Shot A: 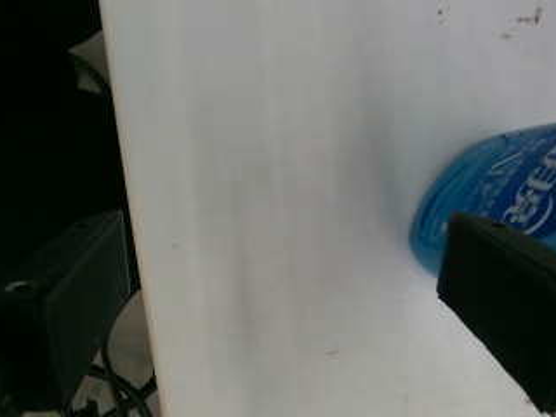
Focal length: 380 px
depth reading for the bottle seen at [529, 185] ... 15.6 cm
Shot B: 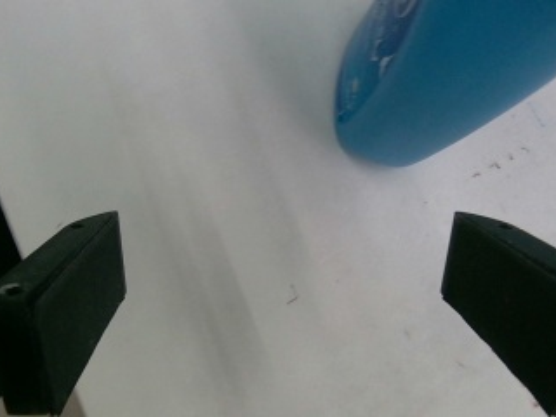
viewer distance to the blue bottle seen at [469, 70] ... 10.3 cm
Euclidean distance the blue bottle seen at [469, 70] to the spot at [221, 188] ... 10.6 cm
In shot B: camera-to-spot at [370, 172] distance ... 18.1 cm
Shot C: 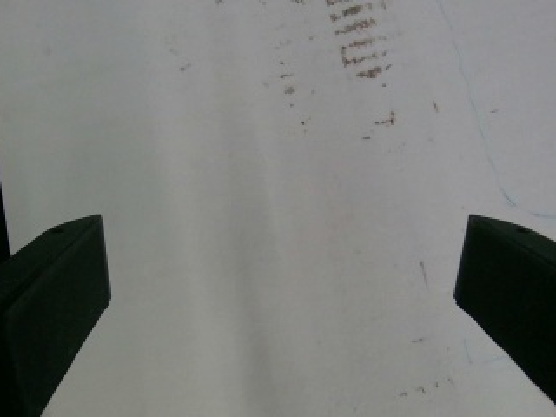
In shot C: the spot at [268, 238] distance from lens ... 22.8 cm
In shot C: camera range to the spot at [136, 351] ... 21.0 cm
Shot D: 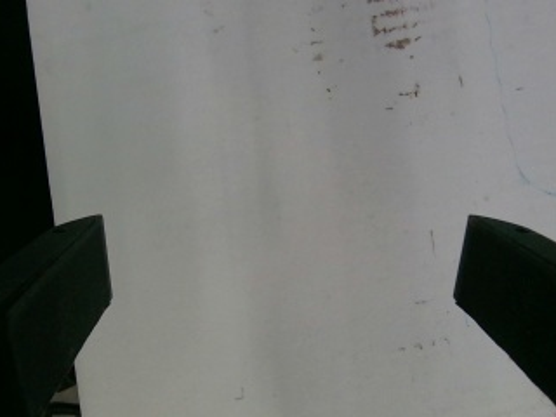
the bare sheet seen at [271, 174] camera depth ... 24.4 cm
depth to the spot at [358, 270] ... 24.6 cm
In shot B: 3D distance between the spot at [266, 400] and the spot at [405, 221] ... 10.0 cm
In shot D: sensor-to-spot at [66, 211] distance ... 23.1 cm
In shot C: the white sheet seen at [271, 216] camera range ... 23.0 cm
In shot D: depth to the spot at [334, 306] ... 24.4 cm
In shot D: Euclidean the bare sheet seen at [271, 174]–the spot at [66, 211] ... 13.4 cm
